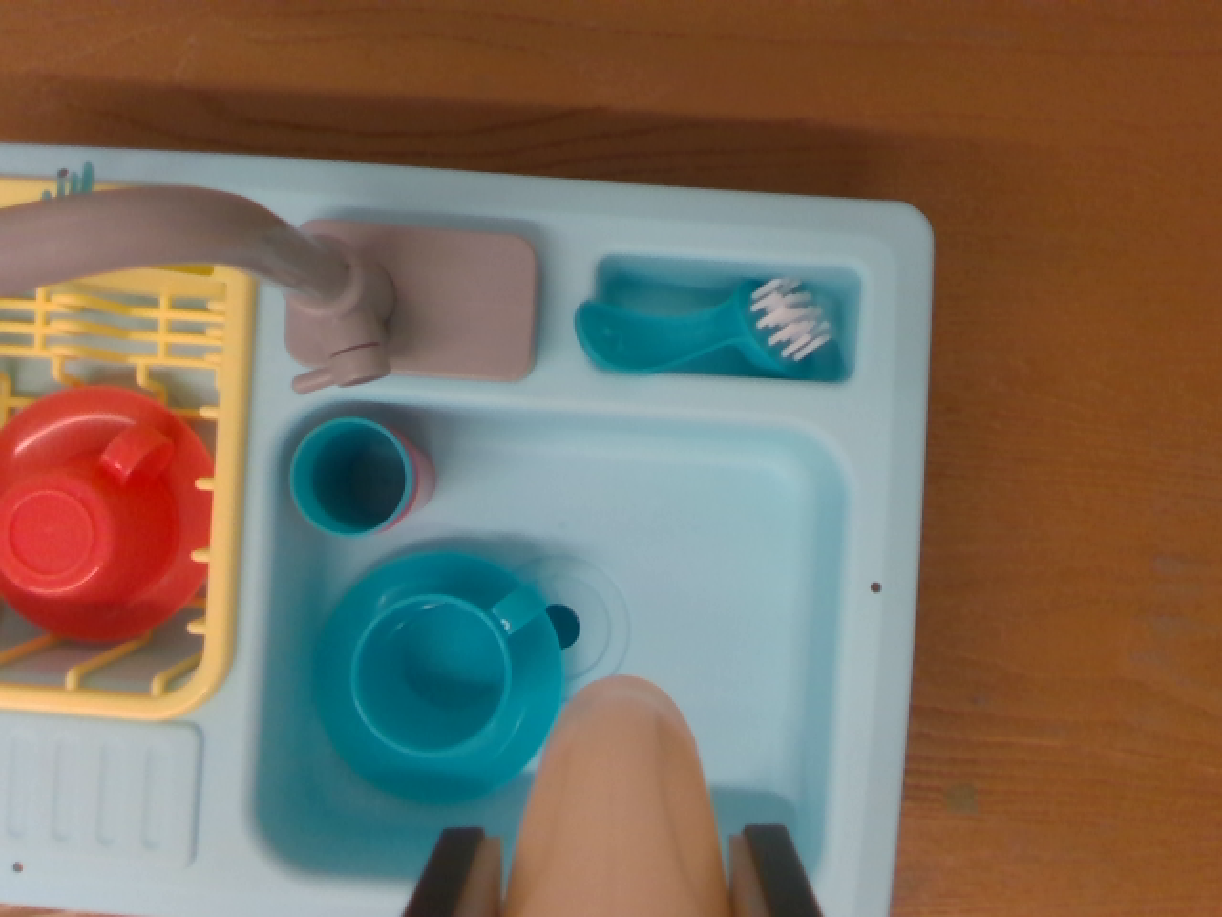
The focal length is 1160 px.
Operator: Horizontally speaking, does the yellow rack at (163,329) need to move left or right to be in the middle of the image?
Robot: Right
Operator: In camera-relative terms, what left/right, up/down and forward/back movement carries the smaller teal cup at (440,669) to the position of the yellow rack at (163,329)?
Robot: 10.2 cm to the left / 13.2 cm up / 1.7 cm back
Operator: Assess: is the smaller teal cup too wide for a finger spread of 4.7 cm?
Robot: Yep
